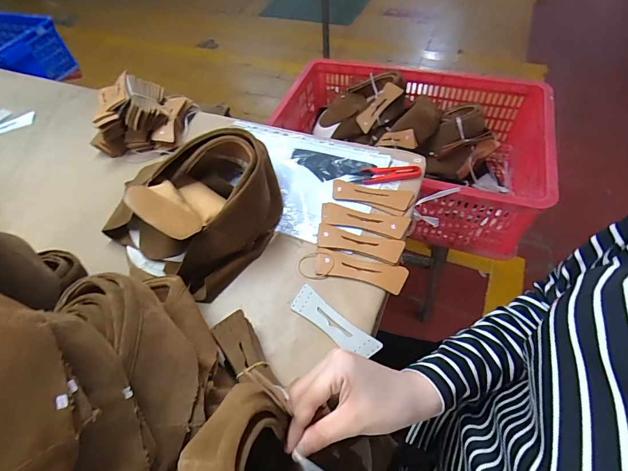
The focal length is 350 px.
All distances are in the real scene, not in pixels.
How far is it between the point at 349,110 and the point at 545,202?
559mm

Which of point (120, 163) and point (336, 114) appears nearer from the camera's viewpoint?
point (120, 163)

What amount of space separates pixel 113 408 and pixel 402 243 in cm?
39.9

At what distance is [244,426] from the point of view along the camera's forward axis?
25.0 centimetres

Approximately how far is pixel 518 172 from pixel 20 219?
3.352ft

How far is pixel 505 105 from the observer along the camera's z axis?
35.27 inches

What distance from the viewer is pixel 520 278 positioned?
4.282 feet

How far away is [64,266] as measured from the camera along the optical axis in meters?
0.448

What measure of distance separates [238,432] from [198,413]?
3.02 inches

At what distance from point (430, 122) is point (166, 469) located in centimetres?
82.7

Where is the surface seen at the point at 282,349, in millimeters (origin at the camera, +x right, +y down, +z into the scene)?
(-39, 141, 435)

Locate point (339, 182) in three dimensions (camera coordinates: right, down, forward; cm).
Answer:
(4.2, -8.8, 58.8)

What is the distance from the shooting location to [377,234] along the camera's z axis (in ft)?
1.732

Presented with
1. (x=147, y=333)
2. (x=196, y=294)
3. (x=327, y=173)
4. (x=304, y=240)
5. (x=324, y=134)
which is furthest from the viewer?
(x=324, y=134)

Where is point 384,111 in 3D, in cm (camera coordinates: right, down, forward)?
(17.7, -31.3, 89.7)

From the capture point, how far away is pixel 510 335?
1.202 feet

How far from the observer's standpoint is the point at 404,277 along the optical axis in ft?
1.615

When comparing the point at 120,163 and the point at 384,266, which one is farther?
the point at 120,163

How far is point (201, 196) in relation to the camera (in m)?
0.484

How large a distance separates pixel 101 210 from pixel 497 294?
127.6cm

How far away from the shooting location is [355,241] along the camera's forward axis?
521 mm

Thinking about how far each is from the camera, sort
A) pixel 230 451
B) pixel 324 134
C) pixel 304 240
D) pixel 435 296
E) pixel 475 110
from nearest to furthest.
pixel 230 451 < pixel 304 240 < pixel 475 110 < pixel 324 134 < pixel 435 296

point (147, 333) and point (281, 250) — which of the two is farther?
point (281, 250)
